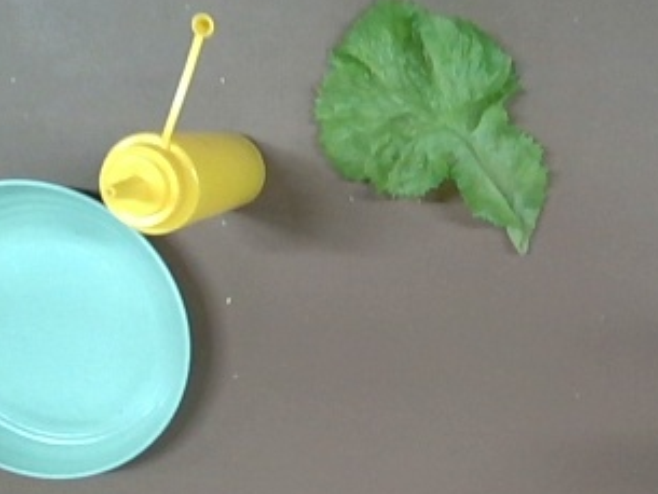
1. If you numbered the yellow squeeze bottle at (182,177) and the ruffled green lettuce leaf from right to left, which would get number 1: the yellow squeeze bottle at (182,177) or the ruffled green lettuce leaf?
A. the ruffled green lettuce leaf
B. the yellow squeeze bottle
A
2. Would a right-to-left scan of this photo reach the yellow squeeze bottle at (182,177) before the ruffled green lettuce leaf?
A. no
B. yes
A
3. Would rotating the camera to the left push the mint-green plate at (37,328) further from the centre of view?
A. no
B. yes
A
